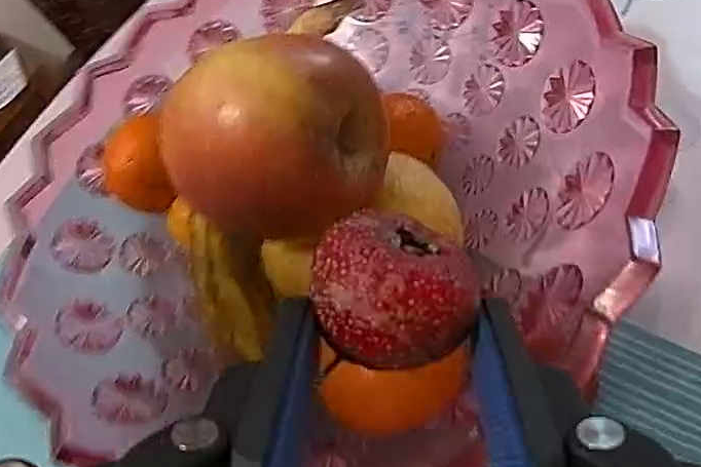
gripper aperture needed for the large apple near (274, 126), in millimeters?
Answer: 68 millimeters
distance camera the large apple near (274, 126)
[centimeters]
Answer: 16.1 centimeters
